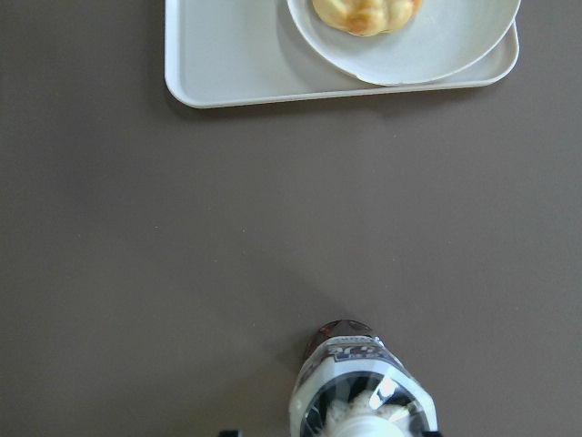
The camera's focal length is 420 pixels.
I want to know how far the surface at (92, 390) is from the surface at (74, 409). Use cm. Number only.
2.1
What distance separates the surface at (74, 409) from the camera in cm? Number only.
34.6
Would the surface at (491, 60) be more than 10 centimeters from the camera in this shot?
Yes.
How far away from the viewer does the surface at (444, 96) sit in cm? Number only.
36.3
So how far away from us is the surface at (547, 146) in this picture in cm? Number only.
34.9
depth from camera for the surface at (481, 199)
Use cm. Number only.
34.7
